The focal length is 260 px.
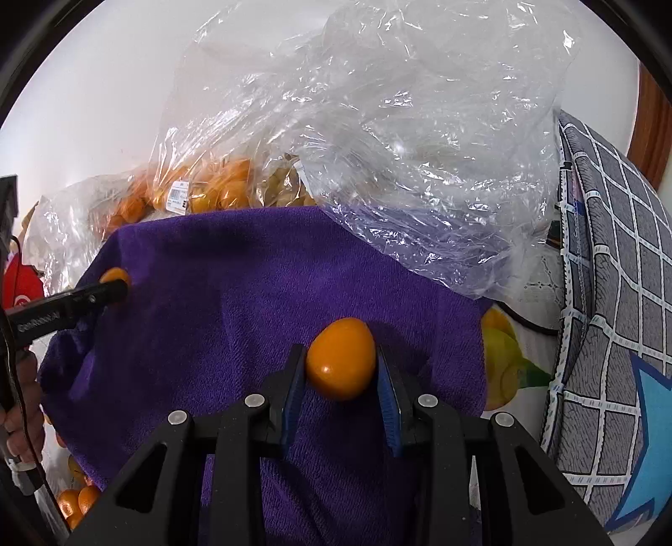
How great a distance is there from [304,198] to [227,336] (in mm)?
116

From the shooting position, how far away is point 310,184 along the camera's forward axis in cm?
18.2

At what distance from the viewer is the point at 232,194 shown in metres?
0.222

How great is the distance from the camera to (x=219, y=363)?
13.7cm

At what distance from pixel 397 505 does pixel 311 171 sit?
208 mm

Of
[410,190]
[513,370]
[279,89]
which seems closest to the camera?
[513,370]

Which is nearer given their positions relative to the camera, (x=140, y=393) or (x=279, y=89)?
(x=140, y=393)

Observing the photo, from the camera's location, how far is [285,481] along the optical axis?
0.093 meters

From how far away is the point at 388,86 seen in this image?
135mm

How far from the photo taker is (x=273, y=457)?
64mm

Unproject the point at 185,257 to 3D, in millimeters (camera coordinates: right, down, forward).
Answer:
(-134, -25, 192)

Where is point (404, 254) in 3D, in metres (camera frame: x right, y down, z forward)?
(0.032, -0.016, 0.127)

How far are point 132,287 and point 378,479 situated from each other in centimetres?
24.9

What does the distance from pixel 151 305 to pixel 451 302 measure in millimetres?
215

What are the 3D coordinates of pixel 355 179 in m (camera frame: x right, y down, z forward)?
(0.009, -0.067, 0.153)

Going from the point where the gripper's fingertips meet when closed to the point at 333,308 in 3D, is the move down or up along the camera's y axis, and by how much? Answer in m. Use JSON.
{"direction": "up", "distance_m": 0.023}

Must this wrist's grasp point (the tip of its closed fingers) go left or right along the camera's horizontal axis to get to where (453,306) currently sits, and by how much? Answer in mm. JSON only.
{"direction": "right", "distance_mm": 50}

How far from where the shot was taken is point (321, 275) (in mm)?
164

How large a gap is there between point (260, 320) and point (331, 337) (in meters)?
0.060

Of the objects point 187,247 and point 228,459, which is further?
point 187,247

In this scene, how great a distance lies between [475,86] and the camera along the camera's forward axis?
0.094 metres

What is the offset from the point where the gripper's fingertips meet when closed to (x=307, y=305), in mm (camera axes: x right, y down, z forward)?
(-21, -25, 24)

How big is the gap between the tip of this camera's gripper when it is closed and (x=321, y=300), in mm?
39

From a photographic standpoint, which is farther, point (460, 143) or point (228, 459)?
point (460, 143)

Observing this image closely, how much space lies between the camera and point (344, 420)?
11.0 centimetres

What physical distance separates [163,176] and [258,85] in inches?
6.66

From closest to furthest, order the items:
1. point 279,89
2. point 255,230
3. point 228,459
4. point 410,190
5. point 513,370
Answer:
point 228,459 < point 513,370 < point 410,190 < point 255,230 < point 279,89
